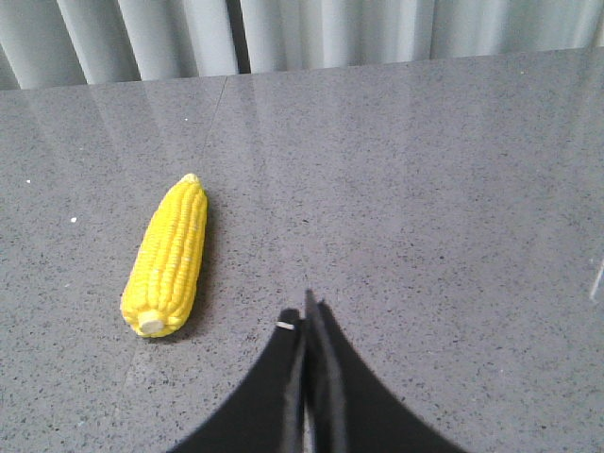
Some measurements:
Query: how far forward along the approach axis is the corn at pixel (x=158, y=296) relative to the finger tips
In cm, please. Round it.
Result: about 18 cm
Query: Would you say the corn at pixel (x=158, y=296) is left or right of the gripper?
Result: left
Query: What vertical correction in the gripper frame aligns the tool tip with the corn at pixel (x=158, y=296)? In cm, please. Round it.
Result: 9 cm down
